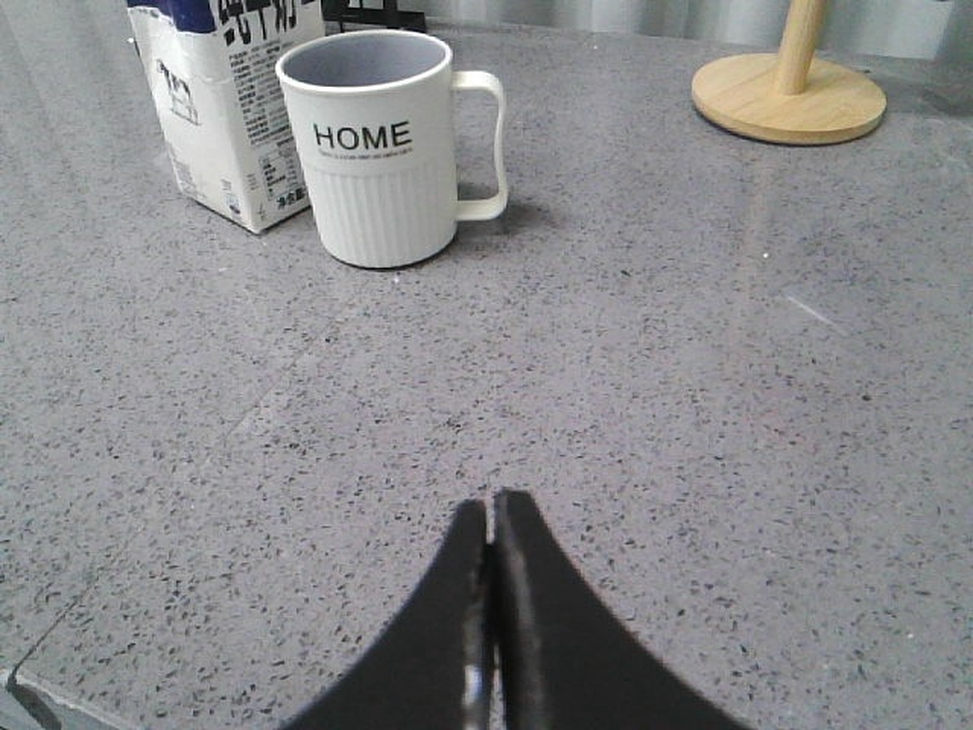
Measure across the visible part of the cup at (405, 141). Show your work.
True size ≈ 11.1 cm
Endpoints: (376, 31), (435, 253)
Size in the image = √((435 − 376)² + (253 − 31)²) = 230 px
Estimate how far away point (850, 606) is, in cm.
22.8
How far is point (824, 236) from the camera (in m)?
0.391
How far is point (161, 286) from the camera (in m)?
0.381
